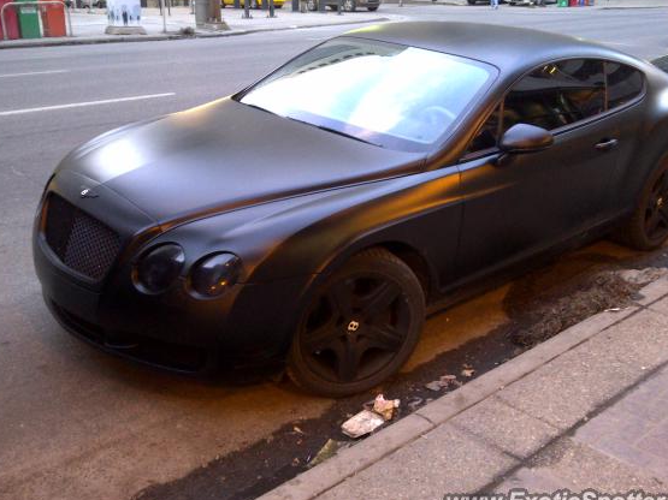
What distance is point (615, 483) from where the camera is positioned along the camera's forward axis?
104 inches

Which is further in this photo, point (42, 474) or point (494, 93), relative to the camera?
point (494, 93)

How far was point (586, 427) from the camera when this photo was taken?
2.96 metres

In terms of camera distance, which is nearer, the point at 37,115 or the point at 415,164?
the point at 415,164

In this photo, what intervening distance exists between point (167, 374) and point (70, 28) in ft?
66.8

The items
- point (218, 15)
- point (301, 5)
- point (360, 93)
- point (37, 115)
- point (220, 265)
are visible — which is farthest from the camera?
point (301, 5)

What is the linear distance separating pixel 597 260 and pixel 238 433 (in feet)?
10.2

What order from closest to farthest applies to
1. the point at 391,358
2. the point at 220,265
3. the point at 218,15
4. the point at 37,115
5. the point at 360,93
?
1. the point at 220,265
2. the point at 391,358
3. the point at 360,93
4. the point at 37,115
5. the point at 218,15

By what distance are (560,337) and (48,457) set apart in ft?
7.88

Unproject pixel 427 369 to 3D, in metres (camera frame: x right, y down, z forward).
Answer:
(0.48, 0.61, 3.80)

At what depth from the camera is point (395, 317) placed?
3463mm

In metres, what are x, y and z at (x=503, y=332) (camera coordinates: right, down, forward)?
(0.96, 0.47, 4.22)

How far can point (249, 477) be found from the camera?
298 centimetres

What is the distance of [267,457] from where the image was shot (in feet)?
10.2

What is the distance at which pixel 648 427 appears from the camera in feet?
9.68

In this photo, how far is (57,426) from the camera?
3235mm

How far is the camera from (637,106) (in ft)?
15.7

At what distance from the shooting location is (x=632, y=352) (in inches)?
139

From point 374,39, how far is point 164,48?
14.8 metres

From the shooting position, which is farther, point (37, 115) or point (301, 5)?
point (301, 5)

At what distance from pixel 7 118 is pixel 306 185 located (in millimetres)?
6849

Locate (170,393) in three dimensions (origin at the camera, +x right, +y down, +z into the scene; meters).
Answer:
(-0.75, 0.66, 3.46)

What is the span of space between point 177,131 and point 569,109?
224cm
